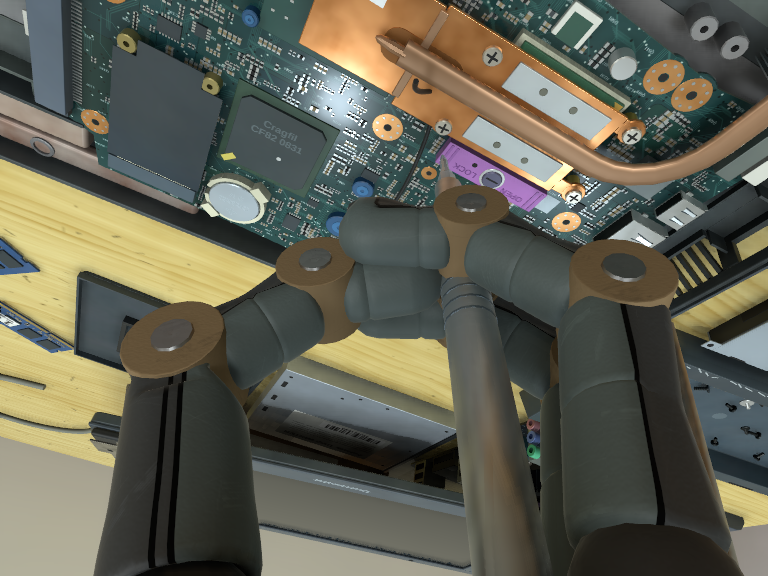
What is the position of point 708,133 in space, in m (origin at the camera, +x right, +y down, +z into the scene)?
(0.096, -0.046, 0.148)

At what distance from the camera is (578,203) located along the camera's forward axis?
0.175 m

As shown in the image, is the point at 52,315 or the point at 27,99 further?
the point at 52,315

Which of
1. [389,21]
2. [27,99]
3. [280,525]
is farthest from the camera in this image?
[280,525]

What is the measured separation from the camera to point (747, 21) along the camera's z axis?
13.2 centimetres

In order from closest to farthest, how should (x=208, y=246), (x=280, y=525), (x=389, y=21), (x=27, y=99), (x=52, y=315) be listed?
(x=389, y=21)
(x=27, y=99)
(x=208, y=246)
(x=52, y=315)
(x=280, y=525)

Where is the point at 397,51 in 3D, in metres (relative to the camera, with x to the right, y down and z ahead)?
(0.004, -0.063, 0.134)

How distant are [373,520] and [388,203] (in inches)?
15.02

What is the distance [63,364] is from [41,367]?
29 mm

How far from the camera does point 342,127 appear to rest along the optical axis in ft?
0.547

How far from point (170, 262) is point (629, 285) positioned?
24.4 centimetres

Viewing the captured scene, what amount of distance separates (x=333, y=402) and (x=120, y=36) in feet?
0.823

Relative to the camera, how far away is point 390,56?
0.453 feet

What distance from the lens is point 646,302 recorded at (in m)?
0.068

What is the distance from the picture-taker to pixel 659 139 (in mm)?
152

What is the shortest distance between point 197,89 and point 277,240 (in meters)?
0.074

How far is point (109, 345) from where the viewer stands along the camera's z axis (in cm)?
35.3

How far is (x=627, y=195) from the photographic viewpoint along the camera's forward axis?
0.559ft

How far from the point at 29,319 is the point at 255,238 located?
220 millimetres

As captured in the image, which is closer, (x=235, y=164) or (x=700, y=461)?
(x=700, y=461)

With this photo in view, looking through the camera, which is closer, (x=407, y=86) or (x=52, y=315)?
(x=407, y=86)

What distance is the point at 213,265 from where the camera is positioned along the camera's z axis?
0.261 metres

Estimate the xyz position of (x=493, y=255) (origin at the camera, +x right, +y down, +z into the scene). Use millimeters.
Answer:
(18, -5, 84)
